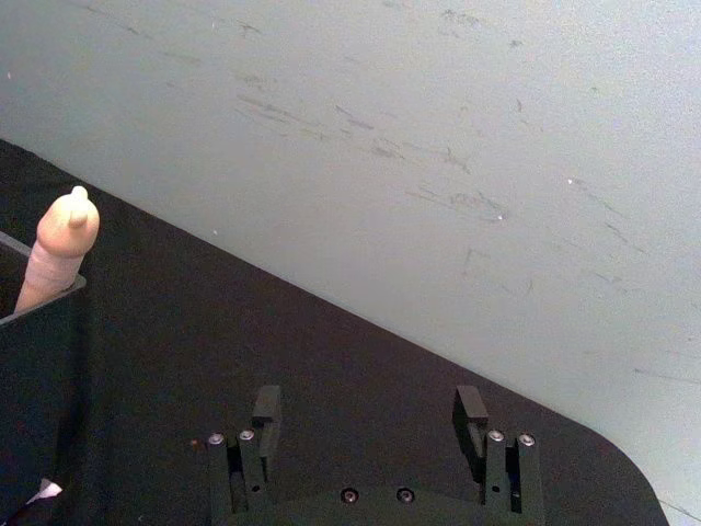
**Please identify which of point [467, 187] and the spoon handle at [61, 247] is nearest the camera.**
the spoon handle at [61, 247]

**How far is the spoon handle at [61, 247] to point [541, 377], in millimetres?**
418 mm

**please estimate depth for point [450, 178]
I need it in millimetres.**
382 mm

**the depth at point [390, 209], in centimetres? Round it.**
41 cm

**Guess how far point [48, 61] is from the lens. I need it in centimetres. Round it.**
46 cm

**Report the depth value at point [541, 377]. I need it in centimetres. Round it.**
42 cm

